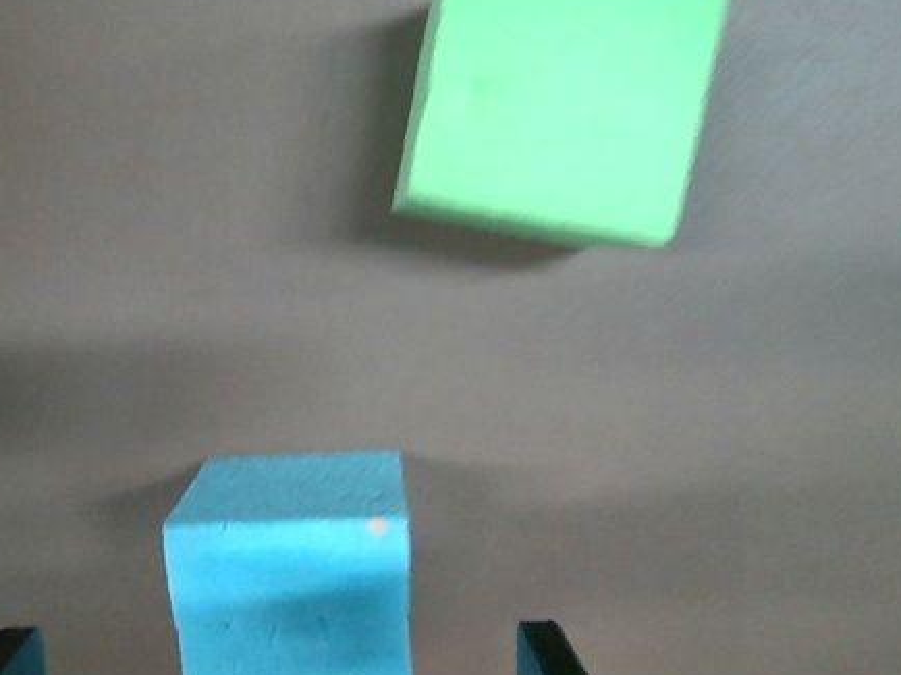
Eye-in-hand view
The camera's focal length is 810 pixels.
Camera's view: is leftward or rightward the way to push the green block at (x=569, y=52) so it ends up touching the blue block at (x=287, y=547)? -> leftward
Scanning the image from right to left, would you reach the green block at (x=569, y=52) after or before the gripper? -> before
